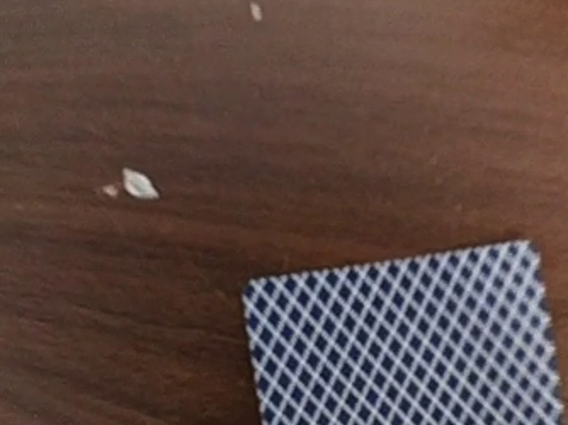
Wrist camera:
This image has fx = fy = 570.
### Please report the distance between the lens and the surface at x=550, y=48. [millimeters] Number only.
125

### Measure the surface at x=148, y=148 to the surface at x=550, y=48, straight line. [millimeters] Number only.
97

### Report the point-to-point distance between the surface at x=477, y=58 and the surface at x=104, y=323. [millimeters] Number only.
103

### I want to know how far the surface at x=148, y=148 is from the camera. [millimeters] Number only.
125

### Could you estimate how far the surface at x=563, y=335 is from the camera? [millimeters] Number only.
112

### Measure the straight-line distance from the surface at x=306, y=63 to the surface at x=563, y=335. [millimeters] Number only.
83

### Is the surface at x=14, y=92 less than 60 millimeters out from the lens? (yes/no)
No

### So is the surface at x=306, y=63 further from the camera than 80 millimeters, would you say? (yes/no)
Yes

